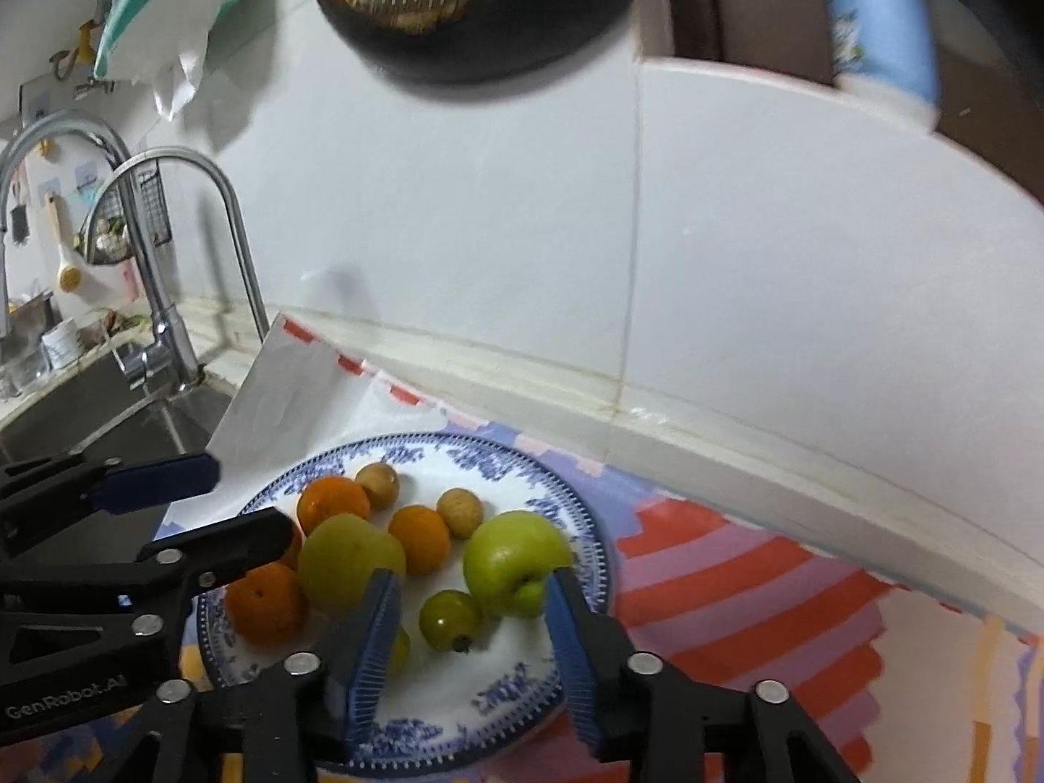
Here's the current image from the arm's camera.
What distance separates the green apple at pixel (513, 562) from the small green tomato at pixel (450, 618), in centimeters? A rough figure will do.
Somewhere around 4 cm.

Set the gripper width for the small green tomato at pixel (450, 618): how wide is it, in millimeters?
28 mm wide.

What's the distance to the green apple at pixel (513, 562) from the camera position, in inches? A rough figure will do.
7 in or so.

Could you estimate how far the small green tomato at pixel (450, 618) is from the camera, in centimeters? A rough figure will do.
Approximately 18 cm.

